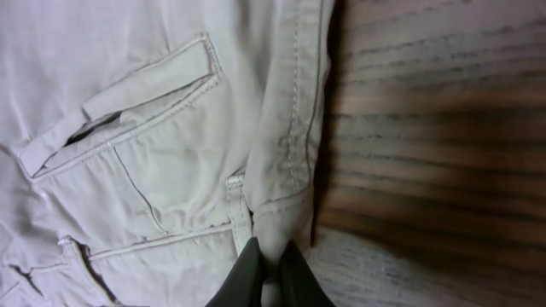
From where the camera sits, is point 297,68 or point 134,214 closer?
point 297,68

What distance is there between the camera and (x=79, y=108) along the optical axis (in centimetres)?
15.3

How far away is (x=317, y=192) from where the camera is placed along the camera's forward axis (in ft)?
0.35

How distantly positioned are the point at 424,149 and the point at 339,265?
55 mm

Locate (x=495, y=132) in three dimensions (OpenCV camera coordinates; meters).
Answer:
(0.065, -0.006, 0.079)

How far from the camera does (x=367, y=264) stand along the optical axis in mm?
103

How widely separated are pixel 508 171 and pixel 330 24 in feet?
0.23

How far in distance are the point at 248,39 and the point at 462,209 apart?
0.309 feet

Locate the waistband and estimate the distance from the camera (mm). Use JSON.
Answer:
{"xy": [203, 255], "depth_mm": 134}

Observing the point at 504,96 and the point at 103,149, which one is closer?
the point at 504,96

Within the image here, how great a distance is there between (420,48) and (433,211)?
0.171ft

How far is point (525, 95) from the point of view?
75 mm

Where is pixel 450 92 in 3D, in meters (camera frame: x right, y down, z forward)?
(0.055, -0.018, 0.083)

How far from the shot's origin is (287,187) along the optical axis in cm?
10.0

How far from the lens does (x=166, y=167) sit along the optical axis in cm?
13.1

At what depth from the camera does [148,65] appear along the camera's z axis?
0.419ft

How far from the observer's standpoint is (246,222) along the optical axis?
0.12m

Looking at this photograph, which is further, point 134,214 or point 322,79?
point 134,214
